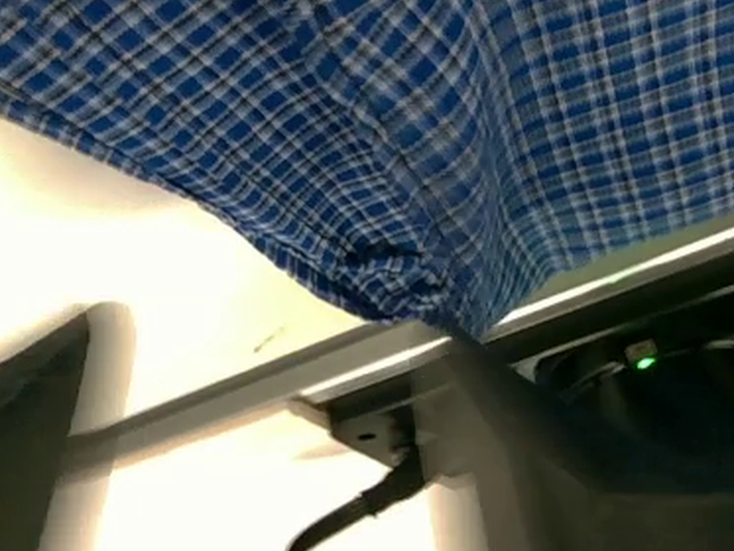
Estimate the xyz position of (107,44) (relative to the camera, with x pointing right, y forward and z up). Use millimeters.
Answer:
(-41, 118, 37)

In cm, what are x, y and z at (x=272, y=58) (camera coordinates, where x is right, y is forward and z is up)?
(-1.6, 12.8, 3.7)

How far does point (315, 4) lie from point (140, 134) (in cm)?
3.7

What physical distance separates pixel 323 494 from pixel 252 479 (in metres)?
0.04

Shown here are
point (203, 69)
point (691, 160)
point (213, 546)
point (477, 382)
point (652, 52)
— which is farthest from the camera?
point (213, 546)

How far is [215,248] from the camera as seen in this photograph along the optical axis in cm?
18.4

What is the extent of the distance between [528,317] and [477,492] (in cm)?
14.1

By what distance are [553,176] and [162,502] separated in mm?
216

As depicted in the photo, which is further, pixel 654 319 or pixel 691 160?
pixel 654 319

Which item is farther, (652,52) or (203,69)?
(652,52)

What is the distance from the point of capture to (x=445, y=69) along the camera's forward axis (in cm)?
13.6

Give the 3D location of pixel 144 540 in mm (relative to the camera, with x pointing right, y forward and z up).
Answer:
(-101, 346, -119)

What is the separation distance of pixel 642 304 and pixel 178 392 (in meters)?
0.14

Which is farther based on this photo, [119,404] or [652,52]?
[119,404]

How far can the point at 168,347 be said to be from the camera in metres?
0.22

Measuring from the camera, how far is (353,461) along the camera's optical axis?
0.965 feet

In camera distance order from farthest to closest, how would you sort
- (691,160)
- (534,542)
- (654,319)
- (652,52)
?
1. (654,319)
2. (691,160)
3. (652,52)
4. (534,542)

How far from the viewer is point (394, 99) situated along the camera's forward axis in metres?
0.14

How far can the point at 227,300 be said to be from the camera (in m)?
0.20

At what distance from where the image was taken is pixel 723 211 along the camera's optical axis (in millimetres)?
195

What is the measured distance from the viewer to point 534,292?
213 millimetres

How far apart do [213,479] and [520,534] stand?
234 millimetres

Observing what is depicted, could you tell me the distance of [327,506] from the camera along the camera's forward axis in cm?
33.7
